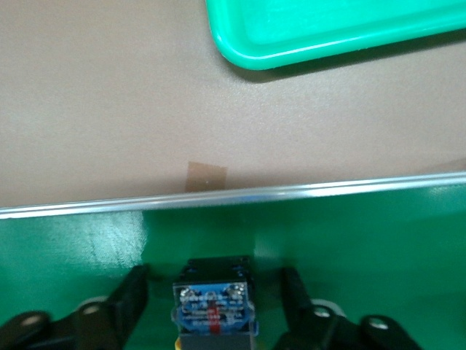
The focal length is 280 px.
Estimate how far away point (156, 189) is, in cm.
21.5
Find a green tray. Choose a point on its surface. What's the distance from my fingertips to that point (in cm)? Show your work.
Where the fingertips would meet: pixel (216, 279), depth ≈ 16.4 cm
Green tray: pixel (259, 34), depth ≈ 19.4 cm
Ahead = object depth - fingertip depth = 19.4 - 16.4 = 3.0 cm
Right of the fingertips ≈ 2.8 cm
Down from the fingertips ≈ -15.8 cm
Distance = sqrt(ahead^2 + right^2 + down^2) = sqrt(3.0^2 + 2.8^2 + (-15.8)^2) = 16.3 cm
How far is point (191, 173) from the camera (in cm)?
21.2
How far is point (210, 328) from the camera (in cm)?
12.4
